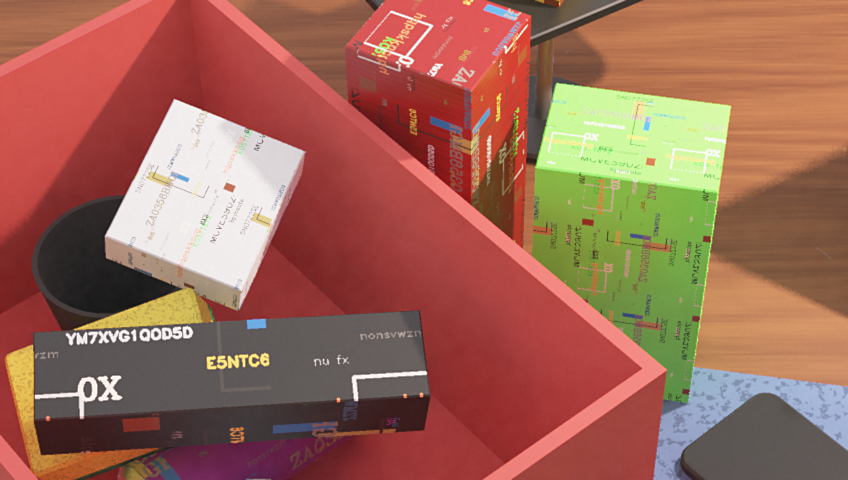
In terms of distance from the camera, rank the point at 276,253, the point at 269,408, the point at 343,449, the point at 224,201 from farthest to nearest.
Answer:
the point at 276,253
the point at 343,449
the point at 224,201
the point at 269,408

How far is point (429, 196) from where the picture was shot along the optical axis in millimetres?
948

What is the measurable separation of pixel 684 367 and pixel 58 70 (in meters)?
0.380

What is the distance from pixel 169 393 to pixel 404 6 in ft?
0.777

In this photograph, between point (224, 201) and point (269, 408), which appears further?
point (224, 201)

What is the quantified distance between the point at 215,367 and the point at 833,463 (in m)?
0.346

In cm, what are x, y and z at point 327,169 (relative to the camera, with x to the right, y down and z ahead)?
(-5.3, -3.8, 102.9)

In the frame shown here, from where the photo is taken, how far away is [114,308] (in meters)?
1.106

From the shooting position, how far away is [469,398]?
3.372 ft

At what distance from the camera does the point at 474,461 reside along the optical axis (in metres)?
1.034

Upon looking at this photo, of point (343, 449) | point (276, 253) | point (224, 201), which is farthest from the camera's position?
point (276, 253)

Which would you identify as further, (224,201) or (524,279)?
(224,201)

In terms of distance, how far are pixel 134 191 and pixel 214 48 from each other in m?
0.138

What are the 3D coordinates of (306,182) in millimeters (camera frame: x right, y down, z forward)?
(-66, -32, 1060)

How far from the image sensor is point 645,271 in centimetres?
99.1

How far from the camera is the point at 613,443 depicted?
2.850 feet

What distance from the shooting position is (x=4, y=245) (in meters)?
1.081

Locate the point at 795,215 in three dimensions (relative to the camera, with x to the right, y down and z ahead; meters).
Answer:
(0.229, -0.015, 1.163)

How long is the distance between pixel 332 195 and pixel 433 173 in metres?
0.075

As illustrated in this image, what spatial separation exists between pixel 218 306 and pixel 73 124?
13.9 centimetres

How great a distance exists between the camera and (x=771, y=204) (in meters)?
1.170

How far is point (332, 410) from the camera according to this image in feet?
3.005

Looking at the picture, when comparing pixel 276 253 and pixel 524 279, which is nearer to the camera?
pixel 524 279
